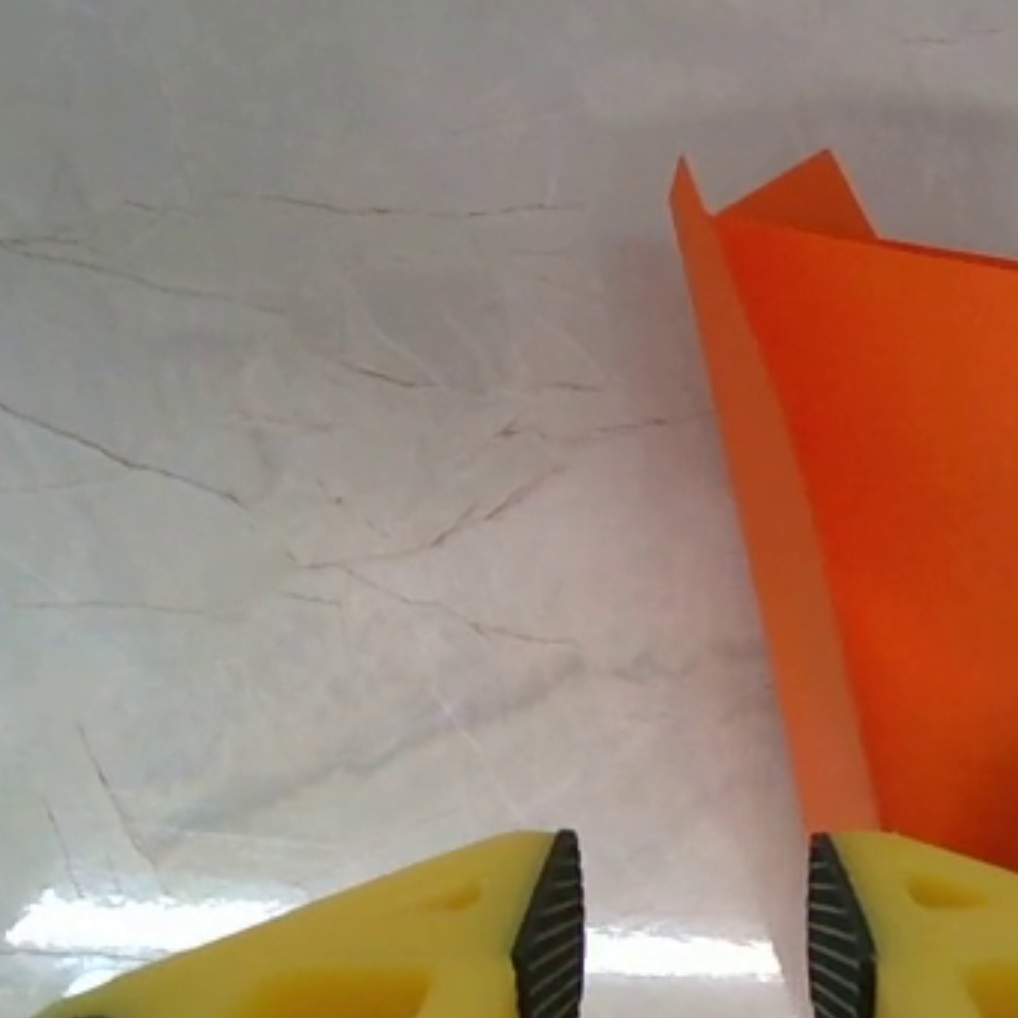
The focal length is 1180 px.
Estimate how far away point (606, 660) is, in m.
0.18
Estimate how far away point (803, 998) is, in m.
0.19
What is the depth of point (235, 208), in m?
0.16
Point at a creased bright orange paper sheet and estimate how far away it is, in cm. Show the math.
Position in the image: (971, 441)
Edge pixels: (815, 829), (960, 254)
Size in the image = sqrt((960 - 815)^2 + (829 - 254)^2) = 593 px
Real size: about 9.2 cm
Distance = focal length * real size / size in the image = 1180 * 9.2 / 593 = 18.3 cm
